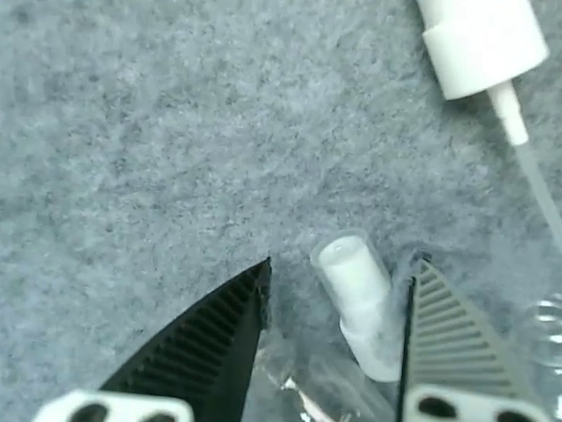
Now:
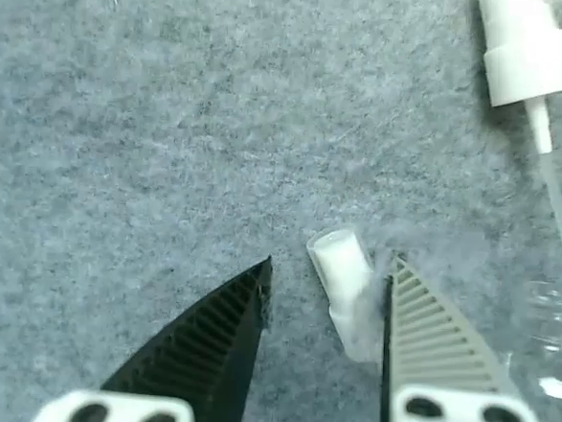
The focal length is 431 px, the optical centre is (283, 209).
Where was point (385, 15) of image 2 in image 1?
[292, 8]
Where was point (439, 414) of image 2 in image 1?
on the gripper
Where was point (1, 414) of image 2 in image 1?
out of view
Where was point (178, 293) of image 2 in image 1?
hidden
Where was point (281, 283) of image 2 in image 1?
hidden
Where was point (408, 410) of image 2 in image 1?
on the gripper
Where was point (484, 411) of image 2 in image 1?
on the gripper
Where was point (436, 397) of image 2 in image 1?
on the gripper
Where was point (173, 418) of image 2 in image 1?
on the gripper
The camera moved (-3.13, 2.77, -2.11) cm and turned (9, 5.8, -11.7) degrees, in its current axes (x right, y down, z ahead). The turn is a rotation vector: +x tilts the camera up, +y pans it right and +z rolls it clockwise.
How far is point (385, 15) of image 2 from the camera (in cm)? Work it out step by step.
Match in image 1: (292, 8)
Lens distortion: small
Corrected for the turn = (292, 8) rotated by (-9, -5.8, 11.7) degrees = (281, 86)
Disparity in x = 281 - 385 = -104 px
Pixels from centre = 281 - 283 = -2 px
Depth = (focal length * move right - pixels from centre * move ahead) / disparity = (431 * (-3.13) - (-2) * (-2.11)) / (-104) = (-1349.03 - 4.22) / (-104) = -1353.25 / (-104) = 13.0 cm
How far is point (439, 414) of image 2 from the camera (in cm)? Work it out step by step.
Match in image 1: it moves with the camera, so can't triangulate
Estimated depth ≈ 7.5 cm
